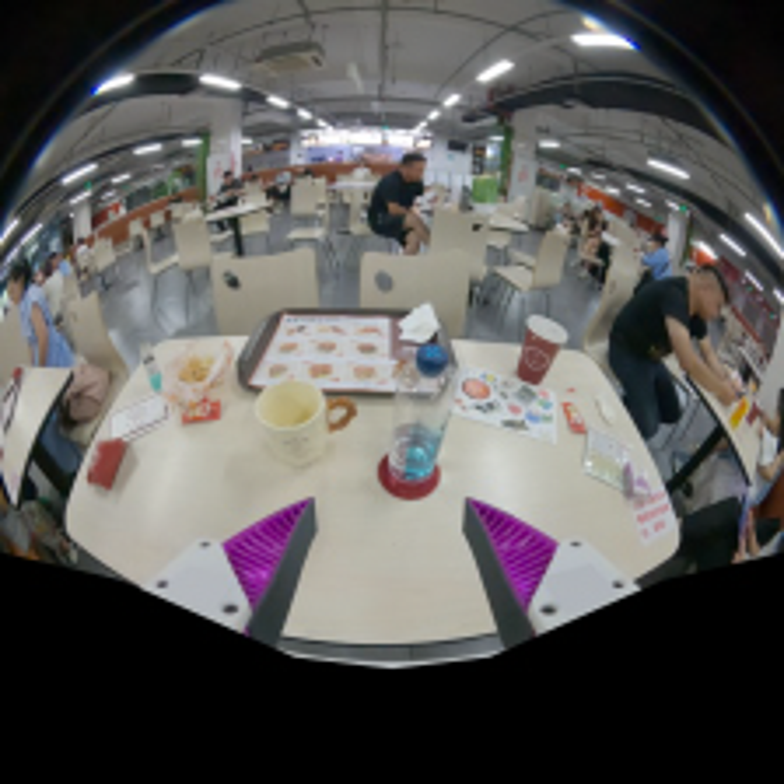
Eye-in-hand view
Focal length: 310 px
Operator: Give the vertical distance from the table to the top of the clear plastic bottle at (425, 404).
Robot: about 0.22m
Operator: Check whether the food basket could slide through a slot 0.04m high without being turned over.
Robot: no
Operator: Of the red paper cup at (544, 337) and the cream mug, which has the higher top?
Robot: the red paper cup
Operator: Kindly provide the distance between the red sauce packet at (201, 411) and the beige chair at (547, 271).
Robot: about 2.05m
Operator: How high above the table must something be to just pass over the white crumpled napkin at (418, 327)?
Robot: about 0.04m
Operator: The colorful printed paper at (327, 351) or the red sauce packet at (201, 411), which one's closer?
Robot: the red sauce packet
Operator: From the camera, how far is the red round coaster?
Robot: about 0.41m
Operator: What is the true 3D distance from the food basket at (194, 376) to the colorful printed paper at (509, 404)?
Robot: about 0.62m
